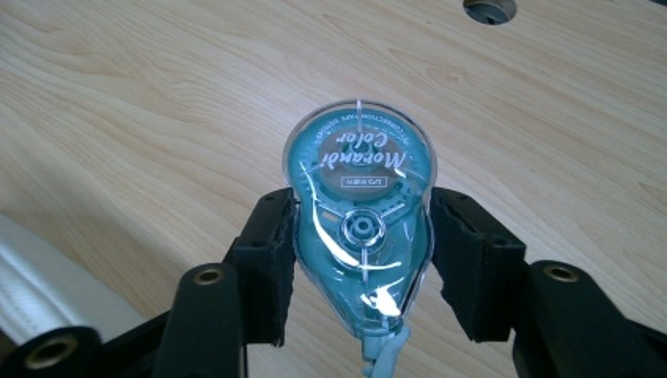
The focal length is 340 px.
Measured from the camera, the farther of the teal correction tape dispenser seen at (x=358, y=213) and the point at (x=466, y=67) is the point at (x=466, y=67).
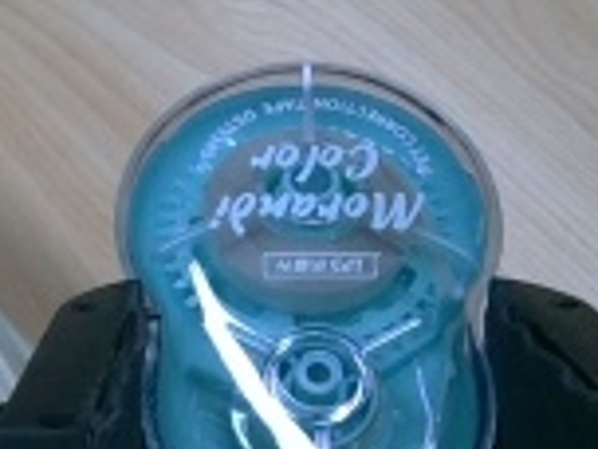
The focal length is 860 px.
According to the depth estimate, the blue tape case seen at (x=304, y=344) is 8.6 cm from the camera.
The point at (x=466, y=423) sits 8.8 cm from the camera.
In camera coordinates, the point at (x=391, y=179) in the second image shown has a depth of 9.2 cm.
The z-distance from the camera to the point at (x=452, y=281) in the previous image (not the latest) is 8.2 cm.
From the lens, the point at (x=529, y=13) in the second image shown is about 32.2 cm away.
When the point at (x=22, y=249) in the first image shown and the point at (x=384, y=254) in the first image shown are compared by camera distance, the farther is the point at (x=22, y=249) in the first image shown.
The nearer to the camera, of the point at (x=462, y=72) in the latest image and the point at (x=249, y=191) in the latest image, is the point at (x=249, y=191) in the latest image.
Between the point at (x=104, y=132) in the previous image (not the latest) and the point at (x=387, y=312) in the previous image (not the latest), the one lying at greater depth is the point at (x=104, y=132) in the previous image (not the latest).
